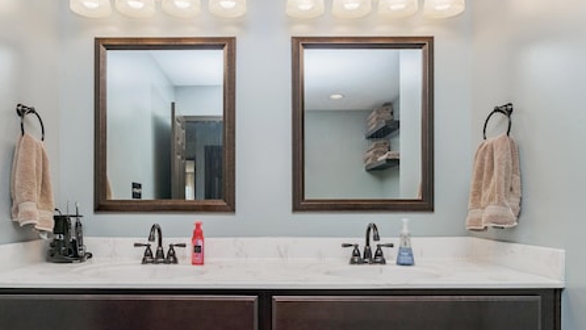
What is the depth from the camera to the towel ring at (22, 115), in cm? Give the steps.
Edges: (17, 103), (45, 140)
Physical size across the line of sight ≈ 18.6 cm
Size in the image = √((45 − 17)² + (140 − 103)²) = 46 px
Focal length ≈ 420 px
Distance = focal length × physical size / size in the image = 420 × 18.6 / 46 = 169.8 cm
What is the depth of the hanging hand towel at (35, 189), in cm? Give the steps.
Edges: (31, 135), (33, 228)
Physical size across the line of sight ≈ 36.6 cm
Size in the image = √((33 − 31)² + (228 − 135)²) = 93 px
Distance = focal length × physical size / size in the image = 420 × 36.6 / 93 = 165.3 cm
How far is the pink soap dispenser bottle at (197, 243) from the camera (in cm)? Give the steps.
Edges: (197, 221), (197, 265)
Physical size across the line of sight ≈ 19.8 cm
Size in the image = 265 − 221 = 44 px
Distance = focal length × physical size / size in the image = 420 × 19.8 / 44 = 189.0 cm
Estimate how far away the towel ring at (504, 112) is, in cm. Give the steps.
Edges: (507, 102), (507, 135)
Physical size across the line of sight ≈ 13.5 cm
Size in the image = 135 − 102 = 33 px
Distance = focal length × physical size / size in the image = 420 × 13.5 / 33 = 171.8 cm
